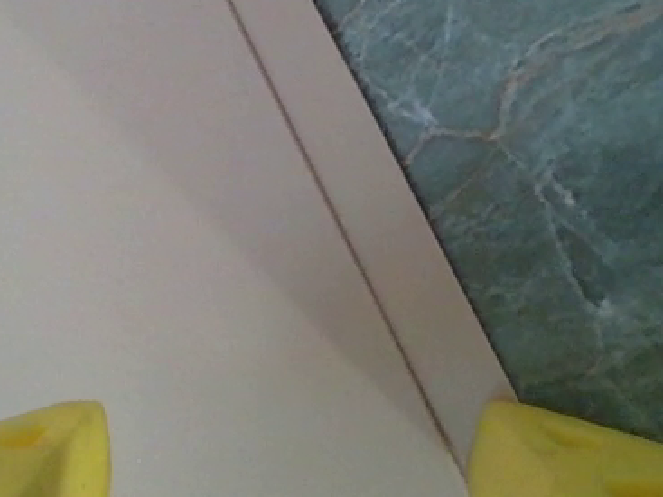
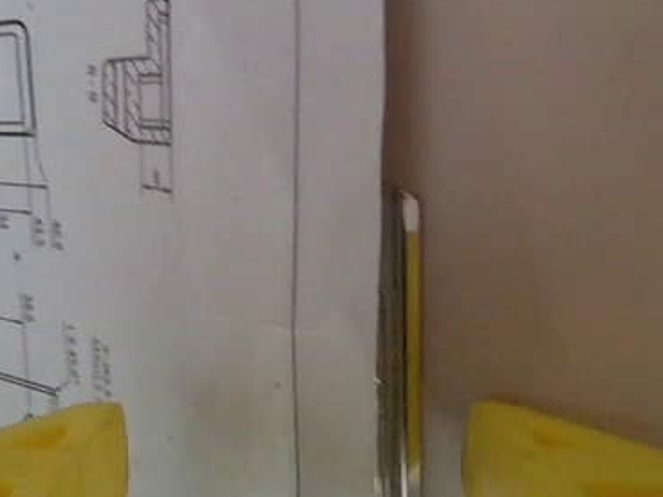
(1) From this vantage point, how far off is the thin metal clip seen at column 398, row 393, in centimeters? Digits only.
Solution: 10.4
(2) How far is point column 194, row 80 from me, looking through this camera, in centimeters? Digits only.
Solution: 10.4
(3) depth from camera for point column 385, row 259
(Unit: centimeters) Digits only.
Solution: 9.9
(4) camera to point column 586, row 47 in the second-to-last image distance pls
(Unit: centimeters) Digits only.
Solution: 7.5
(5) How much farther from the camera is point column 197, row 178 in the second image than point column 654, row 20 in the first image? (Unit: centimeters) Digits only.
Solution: 3.7
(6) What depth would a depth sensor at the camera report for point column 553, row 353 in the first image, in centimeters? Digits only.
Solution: 8.8
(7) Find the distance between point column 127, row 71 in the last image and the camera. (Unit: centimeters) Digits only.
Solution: 10.8
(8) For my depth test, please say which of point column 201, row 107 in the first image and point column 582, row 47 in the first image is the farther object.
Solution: point column 201, row 107 in the first image
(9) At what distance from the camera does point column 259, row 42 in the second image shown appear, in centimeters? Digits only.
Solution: 9.8
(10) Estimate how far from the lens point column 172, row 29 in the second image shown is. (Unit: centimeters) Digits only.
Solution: 10.3
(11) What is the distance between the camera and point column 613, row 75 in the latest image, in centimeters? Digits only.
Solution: 8.4
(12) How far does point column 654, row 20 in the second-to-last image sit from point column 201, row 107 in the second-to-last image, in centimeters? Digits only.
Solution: 6.4
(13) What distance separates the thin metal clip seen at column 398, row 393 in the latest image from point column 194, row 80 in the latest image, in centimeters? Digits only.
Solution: 5.5
